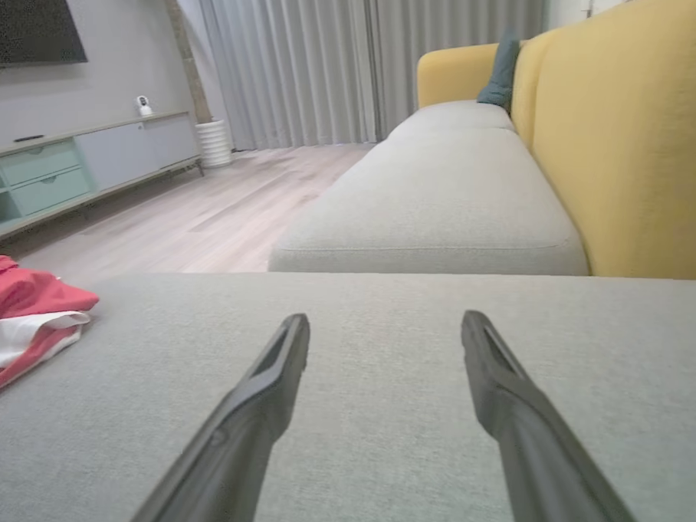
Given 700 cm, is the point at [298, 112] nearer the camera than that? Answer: yes
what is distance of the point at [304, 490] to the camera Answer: roughly 21.5 cm
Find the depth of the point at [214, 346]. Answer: roughly 36.3 cm
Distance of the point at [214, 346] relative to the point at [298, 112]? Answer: roughly 393.1 cm
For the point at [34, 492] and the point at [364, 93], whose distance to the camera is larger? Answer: the point at [364, 93]
